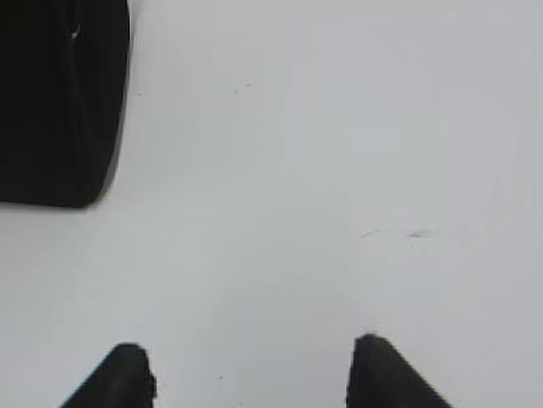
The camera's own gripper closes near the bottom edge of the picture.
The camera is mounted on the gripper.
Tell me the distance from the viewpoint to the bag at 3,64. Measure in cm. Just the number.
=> 30.5
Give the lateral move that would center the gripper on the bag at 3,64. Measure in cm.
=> 10.5 left
